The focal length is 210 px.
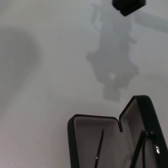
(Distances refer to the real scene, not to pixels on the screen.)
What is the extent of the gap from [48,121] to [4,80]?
76 millimetres

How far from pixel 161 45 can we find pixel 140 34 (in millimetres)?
50

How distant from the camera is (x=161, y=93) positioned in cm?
36.0

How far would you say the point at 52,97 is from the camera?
11.08 inches

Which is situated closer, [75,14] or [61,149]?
[61,149]

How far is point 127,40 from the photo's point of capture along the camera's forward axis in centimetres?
39.9

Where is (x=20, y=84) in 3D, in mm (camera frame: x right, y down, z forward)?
(-82, 0, 278)

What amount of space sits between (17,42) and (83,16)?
137 mm

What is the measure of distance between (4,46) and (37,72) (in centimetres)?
5.7

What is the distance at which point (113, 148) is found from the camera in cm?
26.4

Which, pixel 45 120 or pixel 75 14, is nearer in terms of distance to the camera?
pixel 45 120

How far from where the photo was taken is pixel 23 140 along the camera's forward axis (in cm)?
24.4

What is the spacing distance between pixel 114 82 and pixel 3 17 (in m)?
0.192

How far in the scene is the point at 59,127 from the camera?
26.7cm

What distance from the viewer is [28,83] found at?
0.281m

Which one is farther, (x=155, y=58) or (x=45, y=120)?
(x=155, y=58)

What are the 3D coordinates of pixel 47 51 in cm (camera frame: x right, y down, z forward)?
(-5.4, -4.8, 31.9)

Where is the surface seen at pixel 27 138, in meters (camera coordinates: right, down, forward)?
(-0.065, 0.062, 0.247)

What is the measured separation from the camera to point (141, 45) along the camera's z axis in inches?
15.93

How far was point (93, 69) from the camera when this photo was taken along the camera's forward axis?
333 mm

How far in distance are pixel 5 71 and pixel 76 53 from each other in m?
0.112
